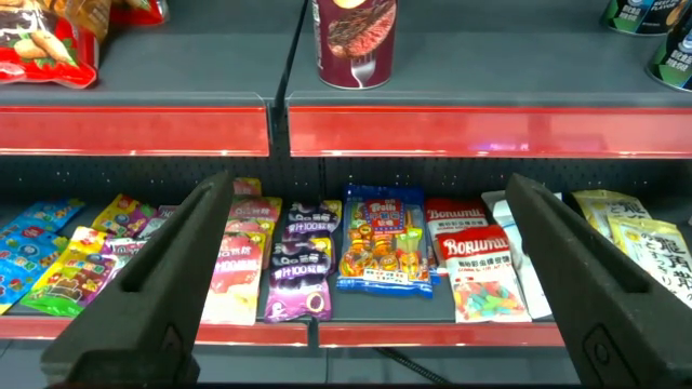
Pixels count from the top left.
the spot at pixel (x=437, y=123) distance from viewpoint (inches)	11
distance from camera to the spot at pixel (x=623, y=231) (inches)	26
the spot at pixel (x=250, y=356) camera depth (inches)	29
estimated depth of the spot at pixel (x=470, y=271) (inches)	23
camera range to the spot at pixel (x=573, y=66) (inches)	12
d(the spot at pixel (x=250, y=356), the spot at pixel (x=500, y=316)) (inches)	20
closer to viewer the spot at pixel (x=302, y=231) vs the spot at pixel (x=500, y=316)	spot at pixel (x=500, y=316)
